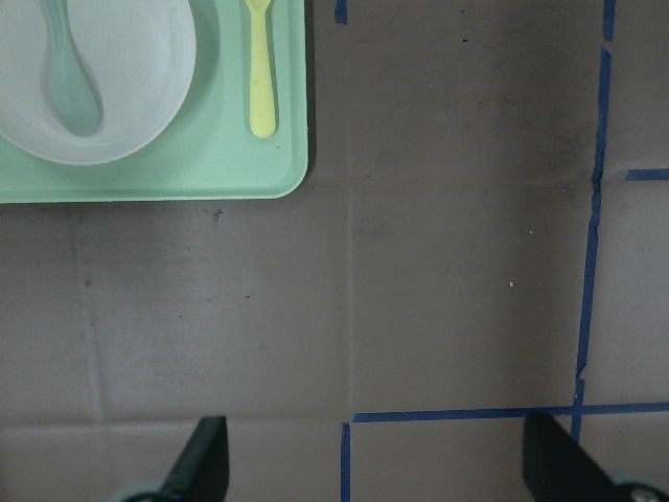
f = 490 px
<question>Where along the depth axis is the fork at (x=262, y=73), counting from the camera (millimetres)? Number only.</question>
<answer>420</answer>
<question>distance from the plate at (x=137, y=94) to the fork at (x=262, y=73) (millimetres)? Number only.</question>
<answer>111</answer>
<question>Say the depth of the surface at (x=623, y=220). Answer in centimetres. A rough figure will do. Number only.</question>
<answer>46</answer>
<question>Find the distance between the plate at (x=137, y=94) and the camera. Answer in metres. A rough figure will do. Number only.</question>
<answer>0.42</answer>
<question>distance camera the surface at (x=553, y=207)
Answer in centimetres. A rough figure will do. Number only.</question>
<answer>46</answer>
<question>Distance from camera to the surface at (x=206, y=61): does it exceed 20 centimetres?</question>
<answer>Yes</answer>
